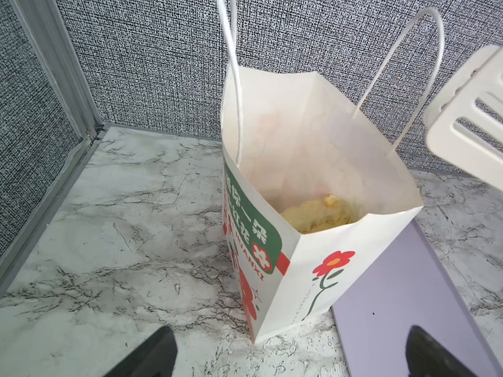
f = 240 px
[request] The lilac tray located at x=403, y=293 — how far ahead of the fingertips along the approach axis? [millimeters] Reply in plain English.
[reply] Projected onto the approach axis, the distance from the fingertips to the lilac tray located at x=403, y=293 comes to 250 mm.
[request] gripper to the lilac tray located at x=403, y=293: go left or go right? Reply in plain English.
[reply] Relative to the end effector, the lilac tray located at x=403, y=293 falls on the right.
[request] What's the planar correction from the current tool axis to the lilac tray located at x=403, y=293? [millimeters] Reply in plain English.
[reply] The alignment correction needed for the lilac tray located at x=403, y=293 in the gripper's own frame is 213 mm to the right and 242 mm down.
